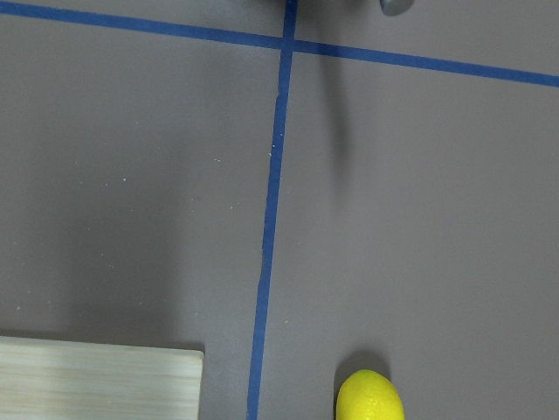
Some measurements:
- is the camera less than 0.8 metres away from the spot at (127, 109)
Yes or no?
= yes
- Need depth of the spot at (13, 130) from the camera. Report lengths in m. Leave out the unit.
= 0.327
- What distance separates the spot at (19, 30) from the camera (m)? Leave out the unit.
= 0.327
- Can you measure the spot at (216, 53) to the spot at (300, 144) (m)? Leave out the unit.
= 0.104
